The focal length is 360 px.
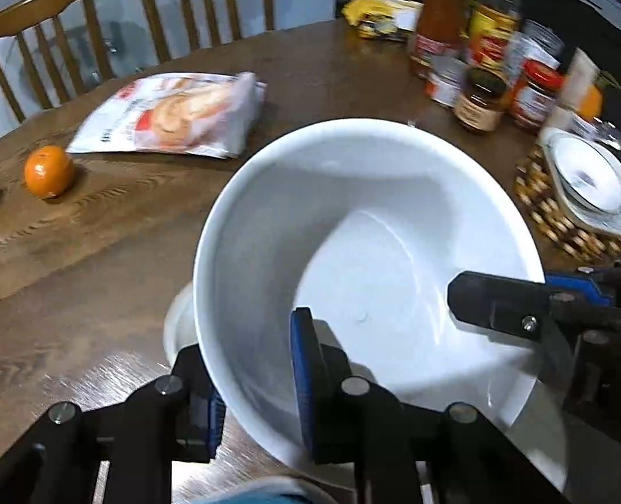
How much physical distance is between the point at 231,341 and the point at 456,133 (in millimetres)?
407

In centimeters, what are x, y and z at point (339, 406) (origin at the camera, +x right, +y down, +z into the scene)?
(0.8, 3.6, 7.8)

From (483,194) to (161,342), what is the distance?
0.236 metres

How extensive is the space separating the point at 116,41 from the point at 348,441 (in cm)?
142.3

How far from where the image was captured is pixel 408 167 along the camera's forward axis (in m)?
0.126

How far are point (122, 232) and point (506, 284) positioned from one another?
1.022ft

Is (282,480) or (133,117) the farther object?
(133,117)

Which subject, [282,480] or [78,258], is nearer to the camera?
[282,480]

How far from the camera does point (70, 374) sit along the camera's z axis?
22.3 cm

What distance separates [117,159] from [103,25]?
1.035 m

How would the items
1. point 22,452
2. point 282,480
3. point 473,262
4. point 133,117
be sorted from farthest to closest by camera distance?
point 133,117
point 282,480
point 473,262
point 22,452

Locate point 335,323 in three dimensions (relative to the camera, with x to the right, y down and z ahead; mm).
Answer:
(10, 28, 135)

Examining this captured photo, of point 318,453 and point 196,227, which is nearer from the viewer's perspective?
point 318,453

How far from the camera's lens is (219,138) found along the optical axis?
12.46 inches

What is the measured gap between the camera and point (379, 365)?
133 millimetres

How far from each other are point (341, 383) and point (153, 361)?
0.674 feet

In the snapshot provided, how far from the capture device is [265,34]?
0.536m

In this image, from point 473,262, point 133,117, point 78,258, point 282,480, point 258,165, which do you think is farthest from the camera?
point 133,117

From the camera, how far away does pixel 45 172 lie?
0.287 metres

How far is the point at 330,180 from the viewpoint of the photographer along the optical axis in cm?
12.8

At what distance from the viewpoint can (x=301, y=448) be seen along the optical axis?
0.082 meters

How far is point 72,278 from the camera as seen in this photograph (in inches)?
10.58

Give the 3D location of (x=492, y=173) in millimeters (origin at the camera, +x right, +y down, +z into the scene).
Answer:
(213, -86, 365)
